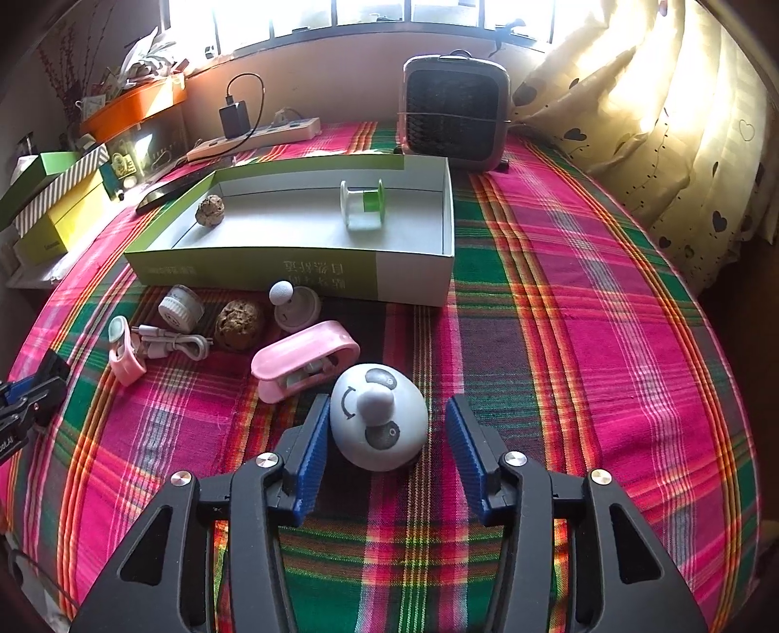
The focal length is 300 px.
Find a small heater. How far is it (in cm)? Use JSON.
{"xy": [455, 112], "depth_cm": 23.6}
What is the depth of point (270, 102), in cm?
45.9
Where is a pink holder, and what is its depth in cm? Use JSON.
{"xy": [305, 361], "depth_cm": 11.6}
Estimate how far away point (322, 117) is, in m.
0.485
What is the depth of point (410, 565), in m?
0.084
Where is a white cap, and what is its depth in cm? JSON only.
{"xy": [179, 307], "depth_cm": 13.8}
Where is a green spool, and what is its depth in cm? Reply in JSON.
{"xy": [361, 202], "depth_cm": 19.6}
